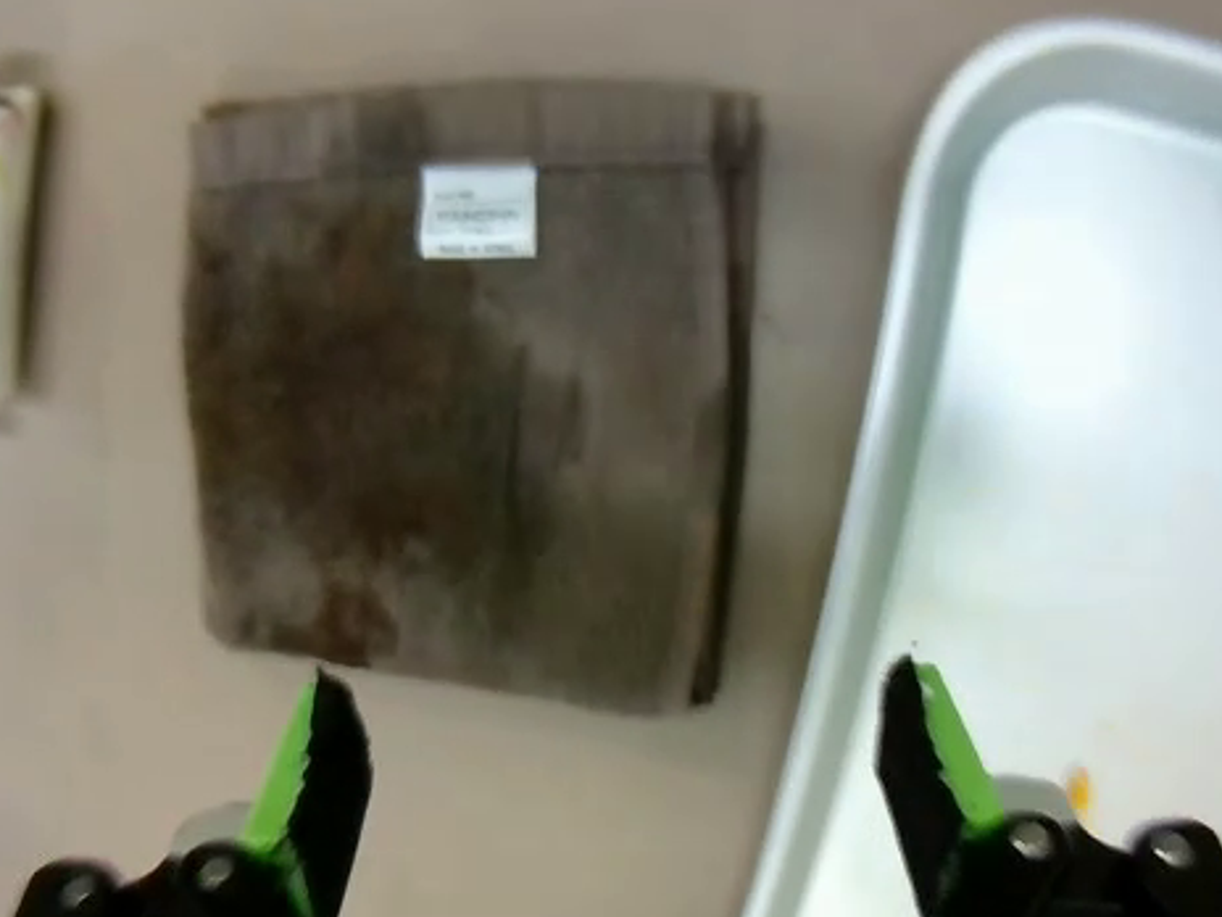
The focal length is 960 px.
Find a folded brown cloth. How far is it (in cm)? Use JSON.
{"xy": [464, 388], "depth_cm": 25.0}
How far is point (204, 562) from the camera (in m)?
0.283
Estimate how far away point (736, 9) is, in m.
0.230
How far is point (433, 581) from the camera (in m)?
0.260
